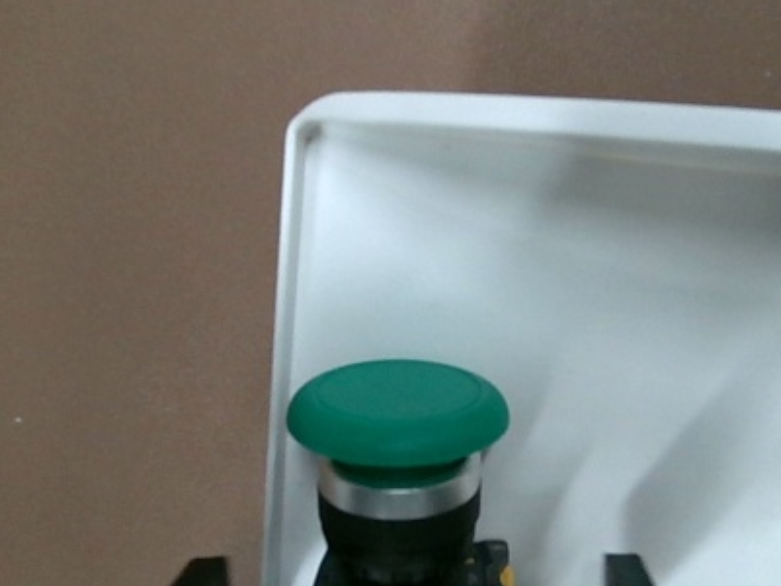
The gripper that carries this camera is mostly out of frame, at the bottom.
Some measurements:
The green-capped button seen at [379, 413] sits 0.054 m from the gripper's fingertips.
